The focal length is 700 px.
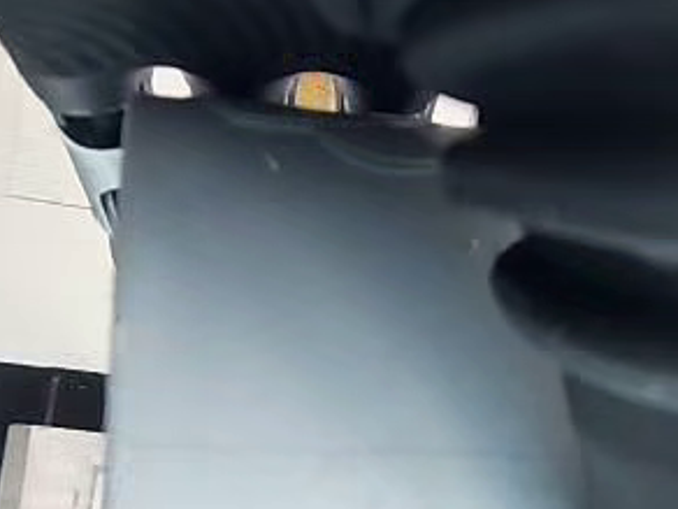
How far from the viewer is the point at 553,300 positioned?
2.49 inches

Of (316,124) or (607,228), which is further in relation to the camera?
(316,124)

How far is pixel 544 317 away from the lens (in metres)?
0.064

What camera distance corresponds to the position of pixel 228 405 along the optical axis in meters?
0.073

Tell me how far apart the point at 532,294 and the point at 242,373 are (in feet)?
0.102

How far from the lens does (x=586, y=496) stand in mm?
74

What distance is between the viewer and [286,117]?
8.5 cm

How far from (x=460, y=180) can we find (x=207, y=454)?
0.038m

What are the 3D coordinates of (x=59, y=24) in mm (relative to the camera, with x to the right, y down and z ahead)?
(-33, -27, 91)

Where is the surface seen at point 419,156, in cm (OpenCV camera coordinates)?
(0.9, -1.1, 8.2)

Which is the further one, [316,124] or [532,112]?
[316,124]

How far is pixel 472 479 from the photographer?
0.073 m

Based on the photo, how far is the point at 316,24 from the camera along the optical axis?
0.274 ft

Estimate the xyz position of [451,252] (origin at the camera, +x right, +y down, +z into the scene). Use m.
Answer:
(0.013, 0.000, 0.080)

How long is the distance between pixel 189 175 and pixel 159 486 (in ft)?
0.110

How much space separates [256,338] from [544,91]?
0.038m

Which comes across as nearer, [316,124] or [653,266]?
[653,266]

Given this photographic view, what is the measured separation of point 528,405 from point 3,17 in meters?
0.077

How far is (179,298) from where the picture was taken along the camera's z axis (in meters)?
0.075

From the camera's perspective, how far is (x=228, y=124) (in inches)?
3.30
